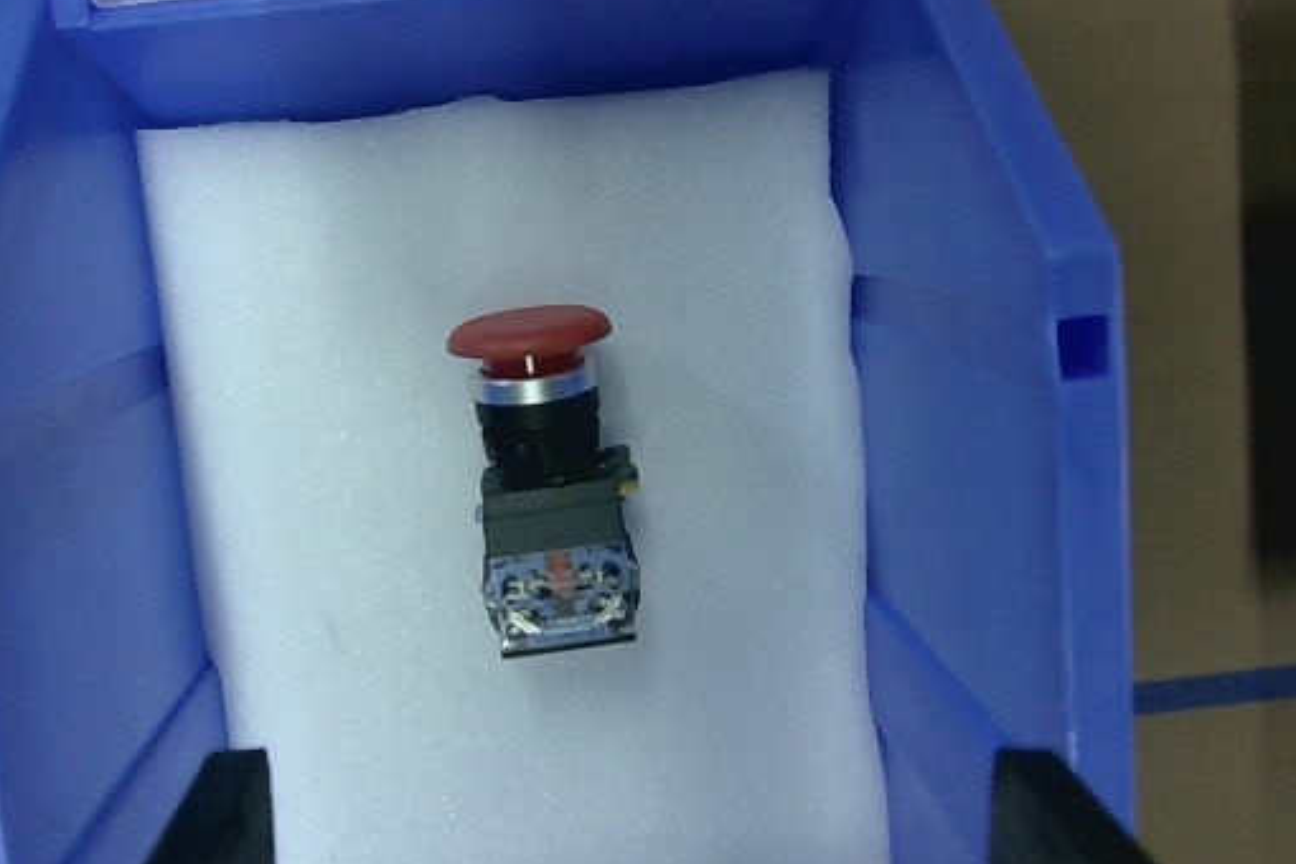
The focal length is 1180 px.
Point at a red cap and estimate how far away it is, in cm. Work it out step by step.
Pixel: (524, 344)
Opposite edges: (451, 351), (607, 333)
Size in pixels = √((607 − 451)² + (351 − 333)²) = 157 px
Physical size ≈ 3.6 cm
Depth = focal length × physical size ÷ size in pixels = 1180 × 3.6 ÷ 157 = 27.1 cm
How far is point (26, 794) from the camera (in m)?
0.209
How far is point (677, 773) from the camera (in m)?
0.311
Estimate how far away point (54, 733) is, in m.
0.221
